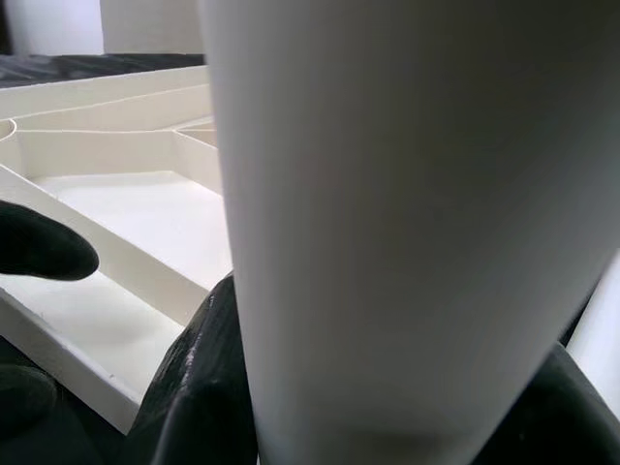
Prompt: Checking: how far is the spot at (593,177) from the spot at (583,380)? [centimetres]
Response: 3.7 cm

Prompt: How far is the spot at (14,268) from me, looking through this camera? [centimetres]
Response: 13.6 cm

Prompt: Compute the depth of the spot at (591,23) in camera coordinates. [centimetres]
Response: 3.8 cm

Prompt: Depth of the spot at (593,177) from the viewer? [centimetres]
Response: 4.6 cm

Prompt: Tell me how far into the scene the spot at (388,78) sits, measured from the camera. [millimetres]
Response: 41 mm

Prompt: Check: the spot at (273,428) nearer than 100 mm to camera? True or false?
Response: True

